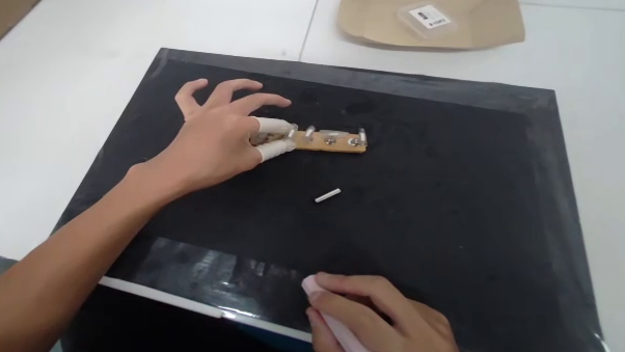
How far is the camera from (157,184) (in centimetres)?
24.6

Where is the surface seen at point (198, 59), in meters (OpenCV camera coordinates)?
(-0.138, -0.185, 0.357)

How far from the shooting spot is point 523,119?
0.368m

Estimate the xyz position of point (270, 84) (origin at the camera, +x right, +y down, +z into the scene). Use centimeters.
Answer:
(-4.8, -13.8, 36.2)

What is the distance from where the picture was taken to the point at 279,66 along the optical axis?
364 millimetres

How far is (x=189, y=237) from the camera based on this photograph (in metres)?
0.316

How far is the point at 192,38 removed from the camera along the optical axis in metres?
0.359

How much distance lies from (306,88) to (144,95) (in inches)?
7.53

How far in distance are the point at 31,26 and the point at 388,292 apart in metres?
0.569

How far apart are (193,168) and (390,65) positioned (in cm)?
27.1

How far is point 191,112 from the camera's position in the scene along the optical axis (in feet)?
0.904

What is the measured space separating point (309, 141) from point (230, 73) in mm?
147

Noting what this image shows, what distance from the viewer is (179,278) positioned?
309 mm

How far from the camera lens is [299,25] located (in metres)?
0.375

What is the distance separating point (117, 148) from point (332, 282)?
25.8 centimetres

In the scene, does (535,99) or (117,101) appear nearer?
(117,101)

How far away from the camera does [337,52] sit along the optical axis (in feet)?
1.220

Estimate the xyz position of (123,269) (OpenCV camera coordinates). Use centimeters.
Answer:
(-16.9, 10.8, 30.5)

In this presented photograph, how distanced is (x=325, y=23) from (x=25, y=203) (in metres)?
0.431
